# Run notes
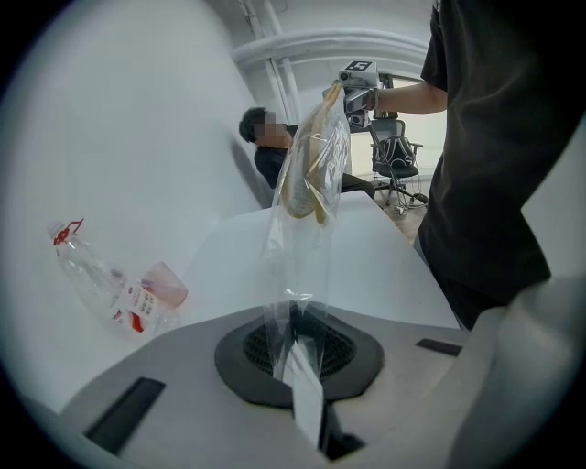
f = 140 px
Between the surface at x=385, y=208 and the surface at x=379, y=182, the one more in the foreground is the surface at x=385, y=208.
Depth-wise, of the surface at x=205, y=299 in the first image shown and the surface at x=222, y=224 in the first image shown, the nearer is the surface at x=205, y=299 in the first image shown.
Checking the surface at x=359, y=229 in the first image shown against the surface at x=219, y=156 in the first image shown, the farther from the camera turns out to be the surface at x=219, y=156 in the first image shown.
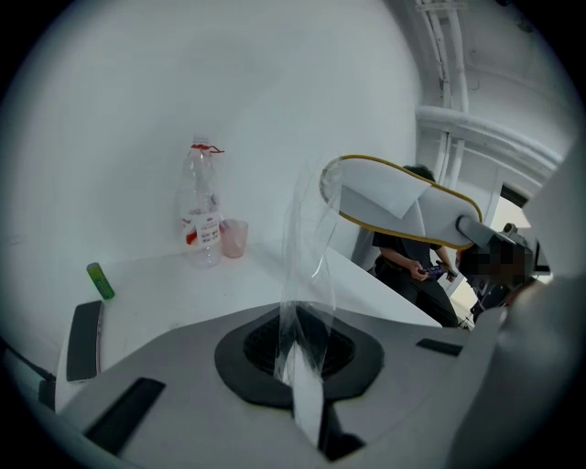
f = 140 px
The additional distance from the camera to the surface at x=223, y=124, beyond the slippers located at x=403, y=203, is 100 mm.
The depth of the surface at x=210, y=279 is 301 mm.
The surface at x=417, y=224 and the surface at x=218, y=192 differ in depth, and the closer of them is the surface at x=417, y=224.
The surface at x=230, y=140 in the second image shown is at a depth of 296 mm.
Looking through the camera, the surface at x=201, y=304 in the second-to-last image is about 267 mm away.
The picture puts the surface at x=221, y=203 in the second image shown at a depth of 352 mm.
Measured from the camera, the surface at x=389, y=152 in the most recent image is 819 mm away.
